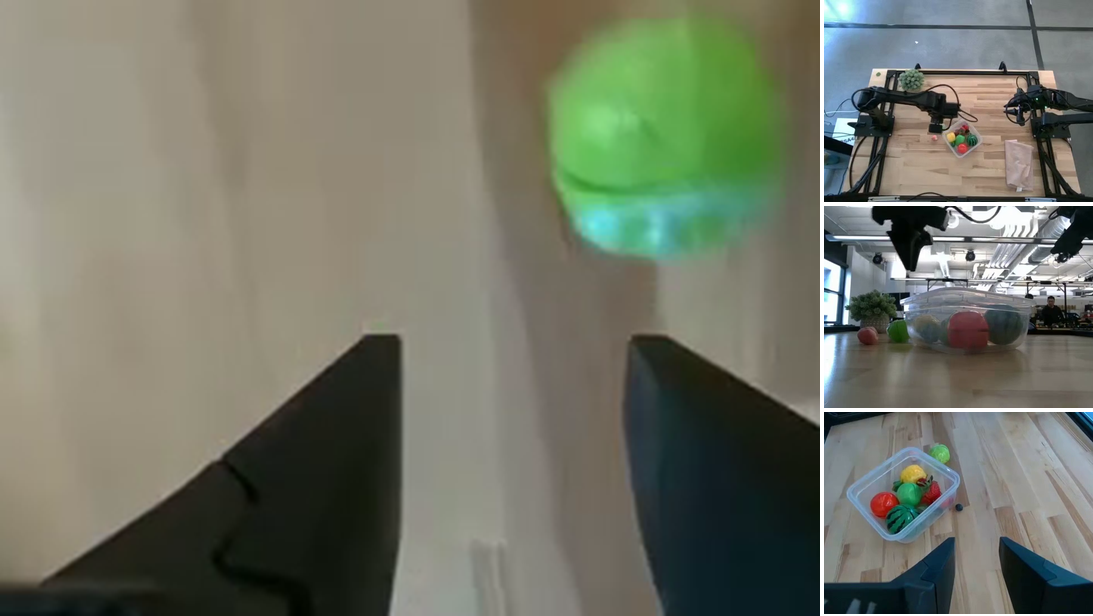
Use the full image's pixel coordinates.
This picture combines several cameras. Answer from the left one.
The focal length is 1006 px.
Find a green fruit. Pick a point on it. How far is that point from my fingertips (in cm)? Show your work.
Where the fingertips would meet: at (534, 389), depth ≈ 11.0 cm
Green fruit: at (663, 138), depth ≈ 20.4 cm
Ahead = object depth − fingertip depth = 20.4 − 11.0 = 9.4 cm
Right of the fingertips ≈ 3.5 cm
Down from the fingertips ≈ -3.5 cm
Total distance = √(ahead² + right² + down²) = √(9.4² + 3.5² + (-3.5)²) = 10.6 cm
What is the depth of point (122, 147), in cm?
27.6
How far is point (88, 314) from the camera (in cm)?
29.9
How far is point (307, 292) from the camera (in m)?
0.282
